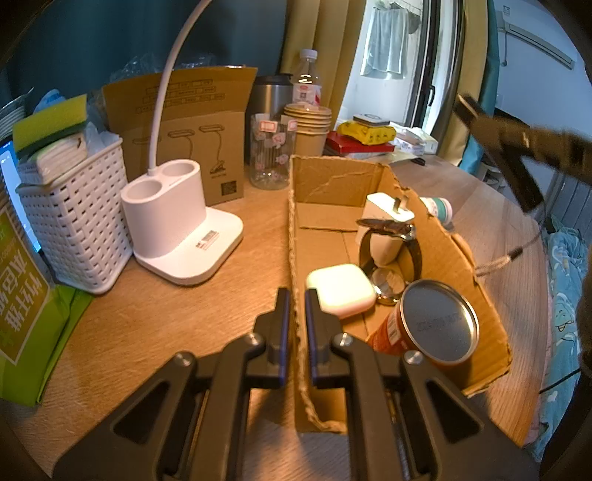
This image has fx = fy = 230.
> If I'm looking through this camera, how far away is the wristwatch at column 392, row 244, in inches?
About 7.9 in.
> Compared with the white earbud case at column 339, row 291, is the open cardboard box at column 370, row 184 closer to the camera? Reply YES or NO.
NO.
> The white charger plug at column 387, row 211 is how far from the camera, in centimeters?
About 19.1 cm.
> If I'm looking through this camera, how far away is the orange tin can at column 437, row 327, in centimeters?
About 9.4 cm.
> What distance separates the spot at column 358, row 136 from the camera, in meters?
About 0.441 m.
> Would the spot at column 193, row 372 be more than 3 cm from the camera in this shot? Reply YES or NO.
YES.
